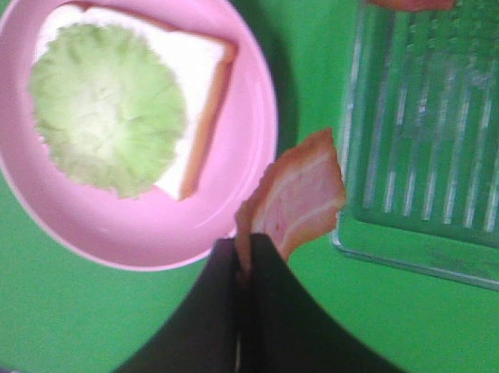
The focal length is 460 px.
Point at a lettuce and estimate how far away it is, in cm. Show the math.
Position in the image: (110, 110)
Edge pixels: (42, 57), (172, 159)
Size in the image = √((172 − 42)² + (159 − 57)²) = 165 px
Real size ≈ 11.2 cm
Depth = focal length × real size / size in the image = 460 × 11.2 / 165 = 31.2 cm
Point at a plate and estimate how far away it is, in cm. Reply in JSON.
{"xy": [152, 231], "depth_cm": 32.6}
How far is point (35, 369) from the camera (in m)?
0.391
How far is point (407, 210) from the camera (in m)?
0.278
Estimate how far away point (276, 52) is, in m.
0.289
